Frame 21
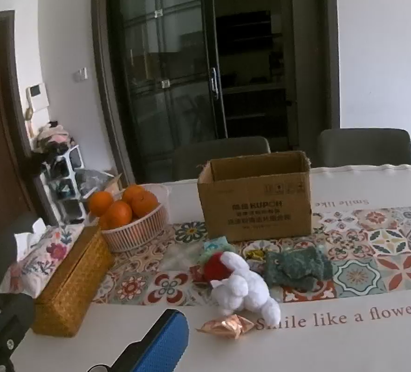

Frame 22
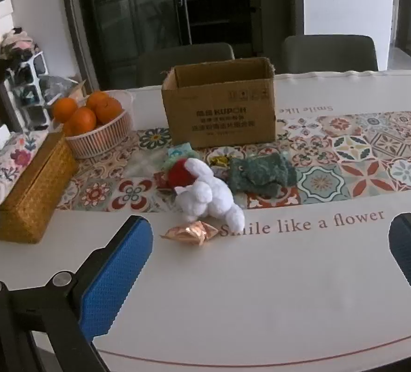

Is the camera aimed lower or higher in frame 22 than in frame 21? lower
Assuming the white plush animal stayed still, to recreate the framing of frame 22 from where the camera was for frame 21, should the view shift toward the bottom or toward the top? toward the bottom
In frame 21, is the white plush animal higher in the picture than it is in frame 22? no
